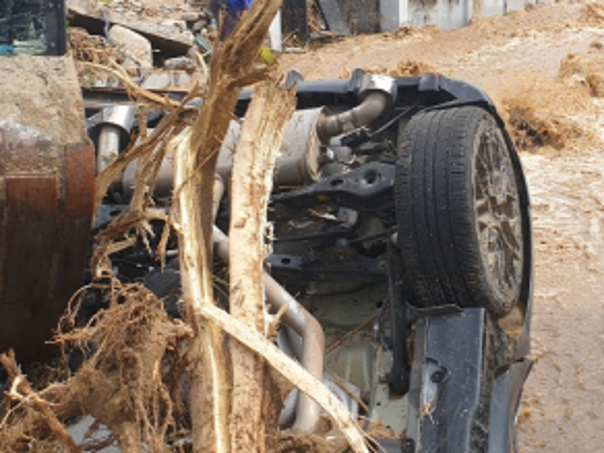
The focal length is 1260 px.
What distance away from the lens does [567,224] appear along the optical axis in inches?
424

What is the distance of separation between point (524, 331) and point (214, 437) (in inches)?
67.9

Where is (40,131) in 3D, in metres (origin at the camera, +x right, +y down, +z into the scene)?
(-0.59, -0.22, 2.96)

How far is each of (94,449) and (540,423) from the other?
457 centimetres

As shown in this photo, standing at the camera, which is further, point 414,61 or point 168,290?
point 414,61

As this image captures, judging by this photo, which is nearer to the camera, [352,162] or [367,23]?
[352,162]

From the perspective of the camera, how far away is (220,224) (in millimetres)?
4013

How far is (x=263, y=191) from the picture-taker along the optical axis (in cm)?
333

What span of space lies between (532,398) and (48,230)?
16.4 feet

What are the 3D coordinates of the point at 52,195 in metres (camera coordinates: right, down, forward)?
(-0.57, -0.07, 2.97)

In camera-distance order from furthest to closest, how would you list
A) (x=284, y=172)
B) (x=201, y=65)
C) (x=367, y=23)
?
1. (x=367, y=23)
2. (x=284, y=172)
3. (x=201, y=65)

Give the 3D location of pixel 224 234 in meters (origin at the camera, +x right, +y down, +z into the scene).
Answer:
(-0.23, 0.03, 3.81)

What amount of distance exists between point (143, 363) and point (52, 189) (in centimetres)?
45

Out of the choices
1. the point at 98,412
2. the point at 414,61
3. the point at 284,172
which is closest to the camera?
the point at 98,412

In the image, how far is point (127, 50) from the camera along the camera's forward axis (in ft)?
48.0

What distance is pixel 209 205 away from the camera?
3.33m

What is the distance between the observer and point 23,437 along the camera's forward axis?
2.98 meters

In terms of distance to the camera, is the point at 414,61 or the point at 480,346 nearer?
the point at 480,346

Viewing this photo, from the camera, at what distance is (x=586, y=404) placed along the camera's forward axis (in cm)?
739

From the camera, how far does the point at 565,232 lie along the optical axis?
34.6 ft

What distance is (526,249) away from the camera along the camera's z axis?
4.58 m

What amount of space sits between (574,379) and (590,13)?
58.1 ft

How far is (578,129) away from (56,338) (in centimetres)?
1088
